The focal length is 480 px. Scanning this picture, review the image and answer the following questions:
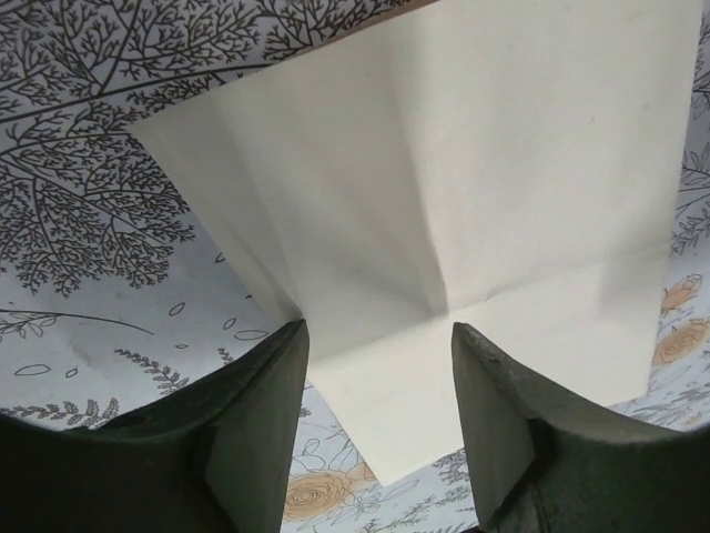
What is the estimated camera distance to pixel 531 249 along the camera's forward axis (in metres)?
0.149

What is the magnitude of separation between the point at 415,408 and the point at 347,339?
0.052m

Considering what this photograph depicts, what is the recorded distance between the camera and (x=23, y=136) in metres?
0.101

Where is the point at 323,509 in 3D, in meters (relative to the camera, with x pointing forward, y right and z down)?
(0.227, -0.015, 0.116)

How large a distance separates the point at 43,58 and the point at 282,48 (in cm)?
4.5

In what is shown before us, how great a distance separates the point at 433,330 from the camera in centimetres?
16.2

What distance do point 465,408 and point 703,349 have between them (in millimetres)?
180

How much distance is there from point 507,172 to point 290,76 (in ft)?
0.209

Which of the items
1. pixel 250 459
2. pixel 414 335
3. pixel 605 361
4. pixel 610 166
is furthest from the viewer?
pixel 605 361

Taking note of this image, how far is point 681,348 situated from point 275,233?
0.206 metres

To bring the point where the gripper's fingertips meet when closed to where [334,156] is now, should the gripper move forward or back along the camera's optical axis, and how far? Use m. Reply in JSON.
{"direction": "back", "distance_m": 0.032}

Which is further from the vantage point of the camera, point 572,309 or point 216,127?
point 572,309

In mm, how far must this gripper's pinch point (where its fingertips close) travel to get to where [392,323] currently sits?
9

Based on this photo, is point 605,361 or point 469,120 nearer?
point 469,120

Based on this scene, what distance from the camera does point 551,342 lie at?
17.8 centimetres

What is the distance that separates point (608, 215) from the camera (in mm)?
148

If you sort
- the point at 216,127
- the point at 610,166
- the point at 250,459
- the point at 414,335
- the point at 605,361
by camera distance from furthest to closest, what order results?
the point at 605,361 → the point at 414,335 → the point at 610,166 → the point at 216,127 → the point at 250,459

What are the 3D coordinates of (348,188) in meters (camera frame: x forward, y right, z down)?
(0.123, -0.001, -0.020)

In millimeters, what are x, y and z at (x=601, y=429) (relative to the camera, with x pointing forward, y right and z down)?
(66, 35, 23)

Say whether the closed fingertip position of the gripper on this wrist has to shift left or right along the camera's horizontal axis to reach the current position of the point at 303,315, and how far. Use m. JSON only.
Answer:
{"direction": "left", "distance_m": 0.022}

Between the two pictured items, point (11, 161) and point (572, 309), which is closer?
point (11, 161)

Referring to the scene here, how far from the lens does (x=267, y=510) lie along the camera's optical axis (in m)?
0.100

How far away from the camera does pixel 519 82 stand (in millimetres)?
115

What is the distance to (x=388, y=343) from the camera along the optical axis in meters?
0.162

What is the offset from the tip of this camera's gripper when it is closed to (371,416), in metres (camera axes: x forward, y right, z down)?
(0.036, 0.000, 0.038)

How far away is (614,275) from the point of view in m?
0.165

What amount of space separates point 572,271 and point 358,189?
0.084 metres
